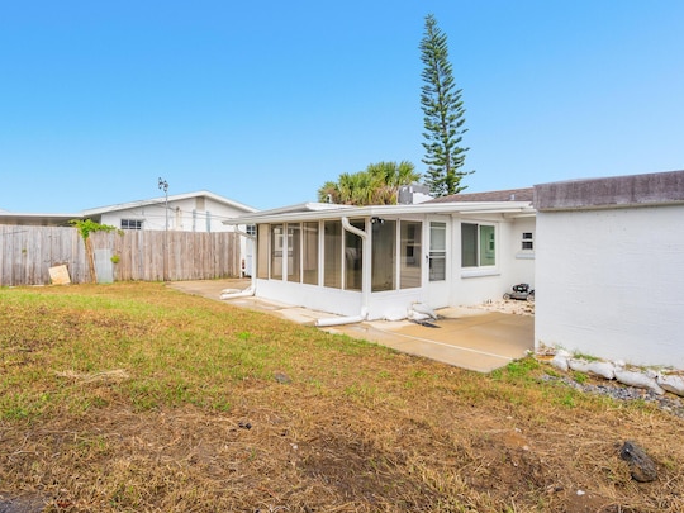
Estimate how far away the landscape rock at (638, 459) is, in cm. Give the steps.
Edge pixels: (626, 440), (650, 482)
Actual span ~ 32.8 cm
Span in pixels = sqrt((650 - 626)**2 + (482 - 440)**2) = 48 px
Focal length ~ 390 px
Depth = focal length * actual span / span in pixels = 390 * 32.8 / 48 = 266.5 cm
